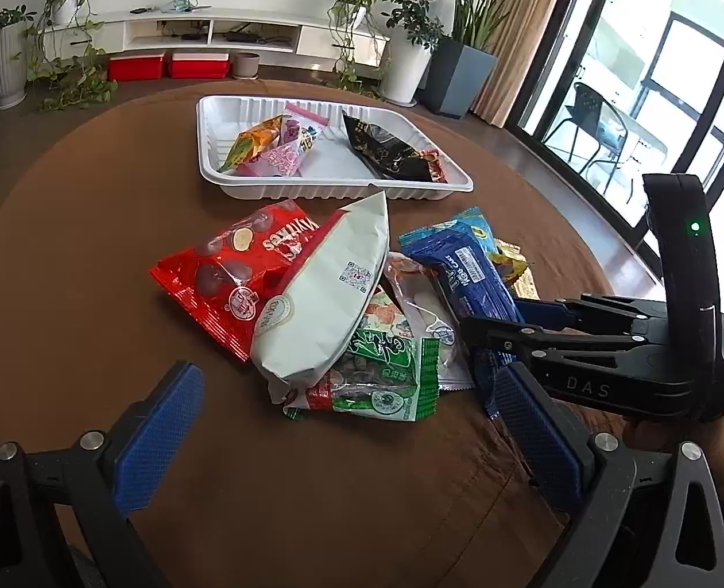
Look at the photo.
Report the depth difference of the spot at pixel <484, 50> with respect to the spot at pixel <367, 125>. Roughly is fine. Say it as you would aloud. One hundred sixty-eight centimetres.
From this vantage point, how far off is the spot at pixel <610, 218>? Roughly is fine. Say it as you would aloud. Two hundred eight centimetres.
Which one's nearer, the spot at pixel <368, 507> or the spot at pixel <569, 31>? The spot at pixel <368, 507>.
How far is the spot at pixel <358, 68> from me, looking through this camera? Roughly is fine. Say it as you would aloud. Two hundred one centimetres.
please estimate depth for the spot at pixel <387, 469>
Roughly is fine. Say it as you would aloud. Twenty centimetres.
